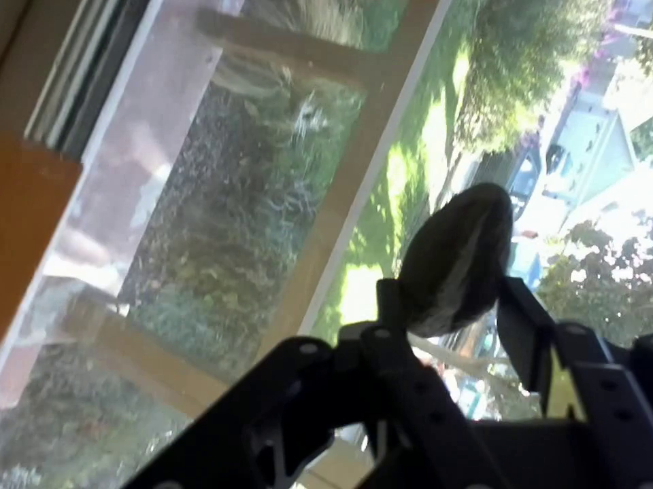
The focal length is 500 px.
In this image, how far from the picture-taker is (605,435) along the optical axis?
0.079 metres

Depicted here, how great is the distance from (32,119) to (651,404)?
398mm

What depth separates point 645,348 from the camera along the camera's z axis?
0.366 ft

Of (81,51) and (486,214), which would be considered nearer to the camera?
(486,214)

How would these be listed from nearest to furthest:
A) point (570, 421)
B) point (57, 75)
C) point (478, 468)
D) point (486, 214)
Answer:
point (478, 468) → point (570, 421) → point (486, 214) → point (57, 75)

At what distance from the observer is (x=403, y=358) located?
0.110 m

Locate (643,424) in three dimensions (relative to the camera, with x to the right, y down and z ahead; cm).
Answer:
(5.4, 3.1, 8.2)

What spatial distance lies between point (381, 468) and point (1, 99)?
398 mm

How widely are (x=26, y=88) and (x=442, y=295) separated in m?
0.351

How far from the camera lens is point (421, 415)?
88mm

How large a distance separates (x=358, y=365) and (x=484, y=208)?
0.192 ft

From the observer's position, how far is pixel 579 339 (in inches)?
4.64

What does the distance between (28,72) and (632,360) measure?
40.7 cm

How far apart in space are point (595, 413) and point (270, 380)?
6.3cm

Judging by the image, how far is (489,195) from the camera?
14.2cm

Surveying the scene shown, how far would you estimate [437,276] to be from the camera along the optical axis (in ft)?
0.473

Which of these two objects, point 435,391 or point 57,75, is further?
point 57,75

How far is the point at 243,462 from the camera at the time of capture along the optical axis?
0.282ft

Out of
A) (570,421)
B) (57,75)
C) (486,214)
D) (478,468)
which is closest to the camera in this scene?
(478,468)

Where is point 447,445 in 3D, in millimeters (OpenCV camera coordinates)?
(19, 32, 78)

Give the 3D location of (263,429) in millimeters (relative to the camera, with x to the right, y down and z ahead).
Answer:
(-12, 35, 95)

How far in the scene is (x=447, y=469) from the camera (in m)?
0.072

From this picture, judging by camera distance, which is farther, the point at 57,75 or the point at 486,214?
the point at 57,75
